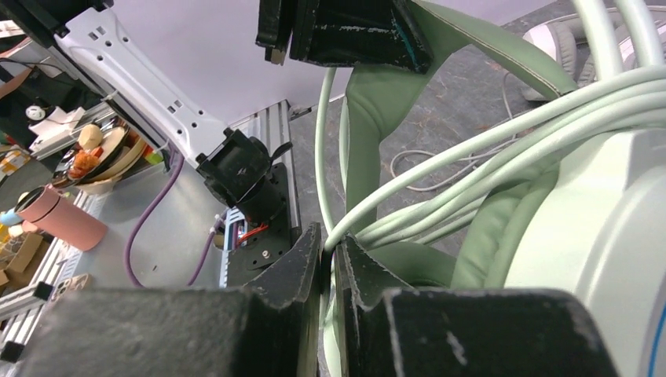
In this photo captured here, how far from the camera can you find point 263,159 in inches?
17.54

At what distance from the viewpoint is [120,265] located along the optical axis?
59.9cm

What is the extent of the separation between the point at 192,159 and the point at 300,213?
0.17 metres

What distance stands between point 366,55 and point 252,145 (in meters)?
0.27

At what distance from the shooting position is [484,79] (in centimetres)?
54.1

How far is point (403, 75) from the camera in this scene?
21.1 centimetres

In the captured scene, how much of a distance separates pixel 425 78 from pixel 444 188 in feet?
0.82

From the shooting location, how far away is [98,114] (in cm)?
115.9

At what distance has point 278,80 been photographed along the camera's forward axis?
0.72 meters

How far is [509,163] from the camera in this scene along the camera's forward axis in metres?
0.11

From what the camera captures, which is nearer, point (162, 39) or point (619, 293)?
point (619, 293)

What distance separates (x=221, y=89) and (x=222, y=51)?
82 millimetres

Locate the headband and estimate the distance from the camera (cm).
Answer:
[369, 102], 21.4 cm

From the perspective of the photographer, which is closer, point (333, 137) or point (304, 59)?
point (304, 59)

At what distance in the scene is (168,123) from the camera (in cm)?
40.1

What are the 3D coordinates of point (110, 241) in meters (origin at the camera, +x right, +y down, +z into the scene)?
(-0.433, 0.102, 0.660)

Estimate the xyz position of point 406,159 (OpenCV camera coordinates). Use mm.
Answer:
(110, -45, 498)

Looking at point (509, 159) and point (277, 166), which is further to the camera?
point (277, 166)
